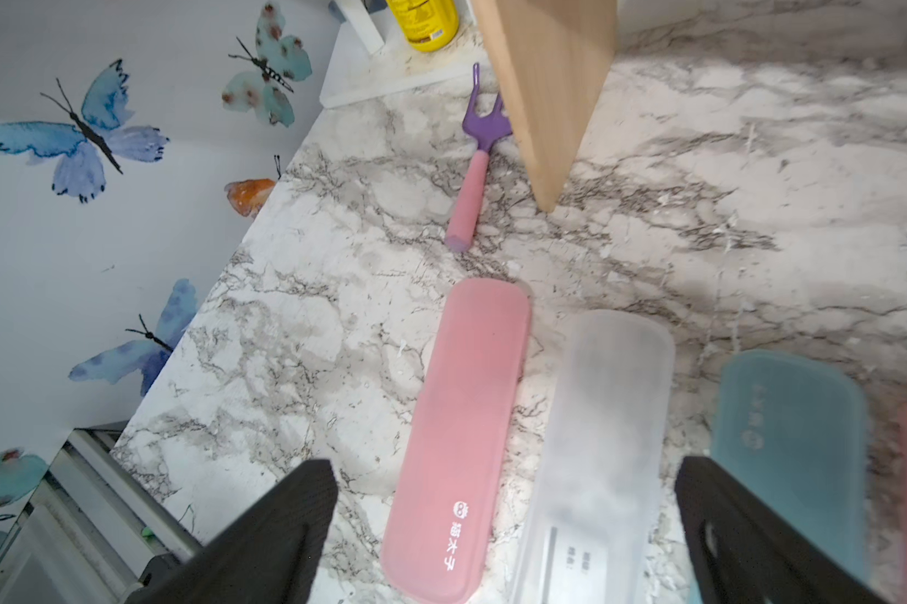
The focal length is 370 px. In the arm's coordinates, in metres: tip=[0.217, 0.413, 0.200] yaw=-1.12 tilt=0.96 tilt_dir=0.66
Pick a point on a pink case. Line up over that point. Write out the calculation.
Pink case: at (438, 528)
Spot straight below the gripper: (572, 477)
Gap right in the picture ≈ -0.100 m
Gap up in the picture ≈ -0.033 m
Picture right, in the arm's axes = (cos(yaw), sin(yaw)) = (cos(-1.12), sin(-1.12)) = (0.436, -0.900)
Picture up, in the arm's axes = (-sin(yaw), cos(yaw)) = (0.900, 0.436)
Move = gap right × picture right + gap up × picture up = -0.100 × (0.436, -0.900) + (-0.033) × (0.900, 0.436) = (-0.073, 0.076) m
Target = tip + move = (0.217, 0.413) + (-0.073, 0.076) = (0.144, 0.489) m
Distance to move = √((-0.073)² + 0.076²) = 0.105 m
Already lined up (within 0.02 m)? 0.105 ≥ 0.02, so no
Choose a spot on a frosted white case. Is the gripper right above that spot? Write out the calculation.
Frosted white case: at (596, 496)
Spot straight below the gripper: (572, 477)
Gap right in the picture ≈ 0.015 m
Gap up in the picture ≈ -0.011 m
Picture right, in the arm's axes = (cos(yaw), sin(yaw)) = (cos(-1.12), sin(-1.12)) = (0.436, -0.900)
Picture up, in the arm's axes = (-sin(yaw), cos(yaw)) = (0.900, 0.436)
Move = gap right × picture right + gap up × picture up = 0.015 × (0.436, -0.900) + (-0.011) × (0.900, 0.436) = (-0.003, -0.018) m
Target = tip + move = (0.217, 0.413) + (-0.003, -0.018) = (0.214, 0.395) m
Distance to move = √((-0.003)² + (-0.018)²) = 0.018 m
Lined up (within 0.02 m)? 0.018 < 0.02, so yes
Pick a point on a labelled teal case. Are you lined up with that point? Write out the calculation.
Labelled teal case: at (791, 413)
Spot straight below the gripper: (572, 477)
Gap right in the picture ≈ 0.136 m
Gap up in the picture ≈ 0.034 m
Picture right, in the arm's axes = (cos(yaw), sin(yaw)) = (cos(-1.12), sin(-1.12)) = (0.436, -0.900)
Picture up, in the arm's axes = (-sin(yaw), cos(yaw)) = (0.900, 0.436)
Move = gap right × picture right + gap up × picture up = 0.136 × (0.436, -0.900) + 0.034 × (0.900, 0.436) = (0.090, -0.108) m
Target = tip + move = (0.217, 0.413) + (0.090, -0.108) = (0.307, 0.305) m
Distance to move = √(0.090² + (-0.108)²) = 0.141 m
Lined up (within 0.02 m)? 0.141 ≥ 0.02, so no
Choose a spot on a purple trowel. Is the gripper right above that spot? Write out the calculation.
Purple trowel: at (490, 127)
Spot straight below the gripper: (572, 477)
Gap right in the picture ≈ -0.062 m
Gap up in the picture ≈ 0.317 m
Picture right, in the arm's axes = (cos(yaw), sin(yaw)) = (cos(-1.12), sin(-1.12)) = (0.436, -0.900)
Picture up, in the arm's axes = (-sin(yaw), cos(yaw)) = (0.900, 0.436)
Move = gap right × picture right + gap up × picture up = -0.062 × (0.436, -0.900) + 0.317 × (0.900, 0.436) = (0.258, 0.194) m
Target = tip + move = (0.217, 0.413) + (0.258, 0.194) = (0.475, 0.607) m
Distance to move = √(0.258² + 0.194²) = 0.323 m
Lined up (within 0.02 m)? 0.323 ≥ 0.02, so no
